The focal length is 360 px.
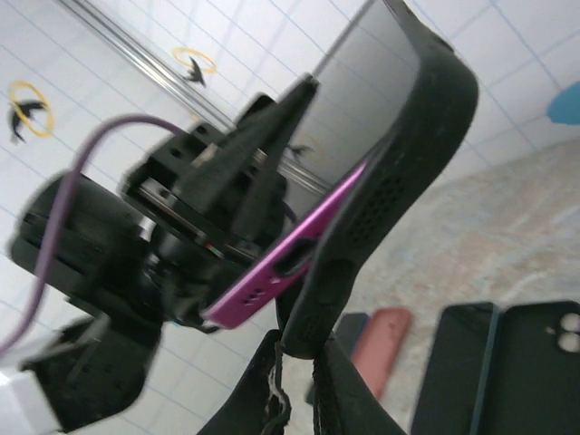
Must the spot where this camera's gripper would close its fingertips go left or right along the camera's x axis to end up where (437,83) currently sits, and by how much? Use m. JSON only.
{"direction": "right", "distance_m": 0.018}

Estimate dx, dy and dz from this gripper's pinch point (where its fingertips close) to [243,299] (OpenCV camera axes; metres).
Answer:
(-0.017, -0.010, 0.011)

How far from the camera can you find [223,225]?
17.8 cm

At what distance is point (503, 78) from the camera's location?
43.5 centimetres

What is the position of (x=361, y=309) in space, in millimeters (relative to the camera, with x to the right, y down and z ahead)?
(108, 146, 566)

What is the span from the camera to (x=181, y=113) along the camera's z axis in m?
0.806

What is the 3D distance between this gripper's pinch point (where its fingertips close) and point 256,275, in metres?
0.023

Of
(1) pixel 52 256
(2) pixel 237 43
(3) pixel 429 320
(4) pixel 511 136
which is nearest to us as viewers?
(1) pixel 52 256

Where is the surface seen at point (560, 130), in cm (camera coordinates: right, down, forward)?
(34.1, -11.1, 44.8)

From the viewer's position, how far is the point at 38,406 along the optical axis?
21.9 centimetres

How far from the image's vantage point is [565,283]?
0.319 metres

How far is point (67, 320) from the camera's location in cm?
63.6

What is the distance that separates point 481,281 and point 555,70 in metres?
0.254

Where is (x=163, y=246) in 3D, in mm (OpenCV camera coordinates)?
(-76, 16, 208)

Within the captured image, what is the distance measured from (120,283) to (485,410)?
1.025ft

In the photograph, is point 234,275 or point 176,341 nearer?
point 234,275

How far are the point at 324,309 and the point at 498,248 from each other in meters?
0.411

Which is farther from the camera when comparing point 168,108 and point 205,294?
point 168,108

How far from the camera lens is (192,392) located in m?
0.703

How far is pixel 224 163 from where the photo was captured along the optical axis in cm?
16.5

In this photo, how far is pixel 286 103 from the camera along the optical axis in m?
0.155

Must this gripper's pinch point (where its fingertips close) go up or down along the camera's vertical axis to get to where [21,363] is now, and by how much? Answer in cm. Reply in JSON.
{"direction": "down", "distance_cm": 5.8}

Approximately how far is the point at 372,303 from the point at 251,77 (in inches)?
18.22

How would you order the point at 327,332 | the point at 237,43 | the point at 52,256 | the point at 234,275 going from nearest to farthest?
the point at 327,332 < the point at 234,275 < the point at 52,256 < the point at 237,43

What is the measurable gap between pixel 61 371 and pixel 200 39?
61.5 cm

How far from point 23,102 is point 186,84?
0.313m

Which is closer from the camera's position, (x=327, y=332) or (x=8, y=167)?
(x=327, y=332)
